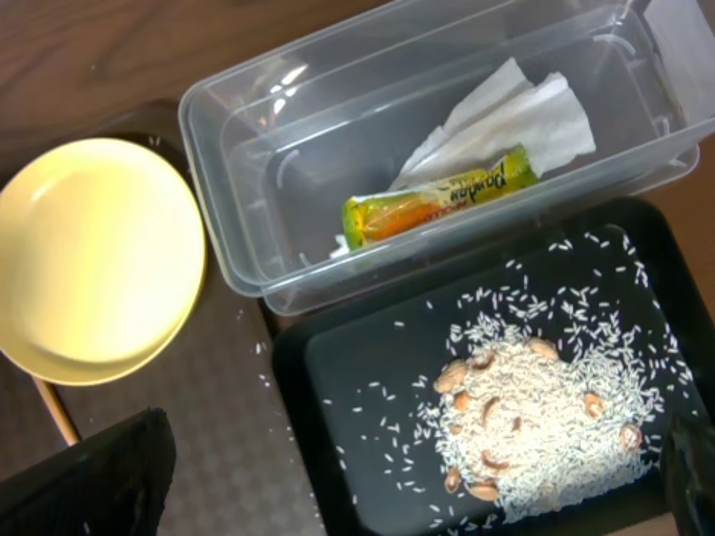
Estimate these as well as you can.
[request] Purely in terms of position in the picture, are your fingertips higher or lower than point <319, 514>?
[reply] The fingertips are higher in the picture.
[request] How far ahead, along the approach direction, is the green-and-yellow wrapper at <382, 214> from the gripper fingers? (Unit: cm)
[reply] 24 cm more.
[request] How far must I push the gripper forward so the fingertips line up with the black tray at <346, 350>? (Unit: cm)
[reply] 23 cm more.
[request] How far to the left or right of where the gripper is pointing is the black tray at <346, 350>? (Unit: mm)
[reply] Roughly 48 mm to the left for the black tray at <346, 350>.
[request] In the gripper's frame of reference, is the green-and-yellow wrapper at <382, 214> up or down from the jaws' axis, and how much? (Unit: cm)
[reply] For the arm to point straight at the green-and-yellow wrapper at <382, 214>, its up/down shift in the gripper's frame is 3 cm down.
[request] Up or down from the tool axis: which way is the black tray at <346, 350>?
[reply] For pointing at the black tray at <346, 350>, the required vertical shift in the gripper frame is down.
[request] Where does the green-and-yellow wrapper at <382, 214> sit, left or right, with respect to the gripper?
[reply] For the green-and-yellow wrapper at <382, 214>, it's left.
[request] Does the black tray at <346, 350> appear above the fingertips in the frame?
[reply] Yes.
